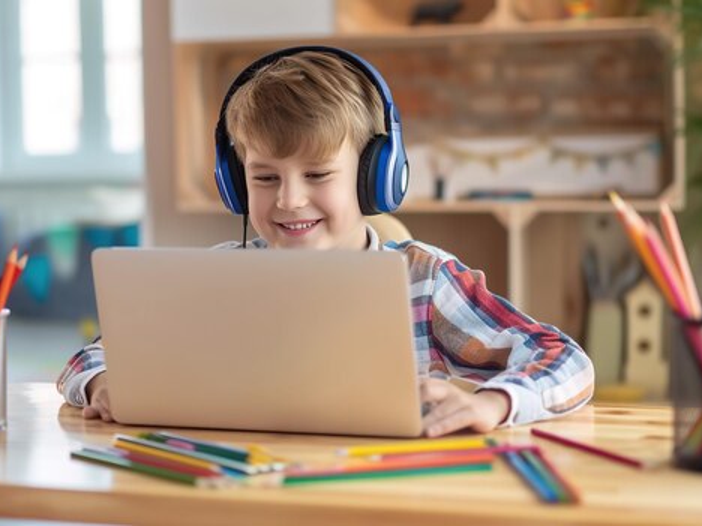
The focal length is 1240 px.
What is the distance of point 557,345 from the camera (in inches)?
50.6

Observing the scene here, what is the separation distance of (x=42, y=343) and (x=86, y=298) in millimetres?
534

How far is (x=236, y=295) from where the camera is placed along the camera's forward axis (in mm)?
1047

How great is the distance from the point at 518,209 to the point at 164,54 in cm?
129

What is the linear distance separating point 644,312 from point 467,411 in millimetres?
2689

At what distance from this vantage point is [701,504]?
839 mm

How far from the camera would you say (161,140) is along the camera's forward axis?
4.00 metres

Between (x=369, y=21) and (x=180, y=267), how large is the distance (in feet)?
9.15

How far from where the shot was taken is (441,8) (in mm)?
3703

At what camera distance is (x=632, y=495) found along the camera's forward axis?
868 mm

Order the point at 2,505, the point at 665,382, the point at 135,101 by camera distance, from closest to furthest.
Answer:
the point at 2,505
the point at 665,382
the point at 135,101

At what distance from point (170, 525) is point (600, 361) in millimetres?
2952

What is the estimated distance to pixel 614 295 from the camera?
3.78 m

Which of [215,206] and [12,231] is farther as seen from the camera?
[12,231]

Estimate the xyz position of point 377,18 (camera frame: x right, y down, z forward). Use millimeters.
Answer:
(80, -747, 3779)

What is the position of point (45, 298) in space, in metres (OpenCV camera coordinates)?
(-1.62, 0.19, 6.57)

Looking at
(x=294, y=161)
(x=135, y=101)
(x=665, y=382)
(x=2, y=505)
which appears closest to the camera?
(x=2, y=505)

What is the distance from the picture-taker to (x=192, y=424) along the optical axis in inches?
43.9

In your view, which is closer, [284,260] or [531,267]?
[284,260]

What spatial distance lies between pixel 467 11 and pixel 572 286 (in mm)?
915

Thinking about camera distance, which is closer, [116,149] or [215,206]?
[215,206]

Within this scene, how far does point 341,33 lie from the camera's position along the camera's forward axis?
3.54 metres

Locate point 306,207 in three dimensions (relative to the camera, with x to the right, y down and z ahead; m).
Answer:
(-0.05, -0.07, 1.52)
